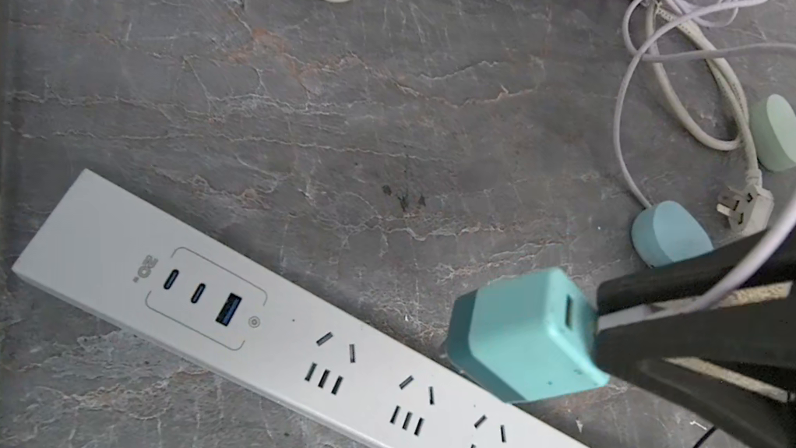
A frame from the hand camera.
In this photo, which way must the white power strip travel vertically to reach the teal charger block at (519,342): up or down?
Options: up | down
down
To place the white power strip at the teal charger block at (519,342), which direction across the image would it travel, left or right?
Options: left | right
right
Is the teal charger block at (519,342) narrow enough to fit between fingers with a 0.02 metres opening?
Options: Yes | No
No
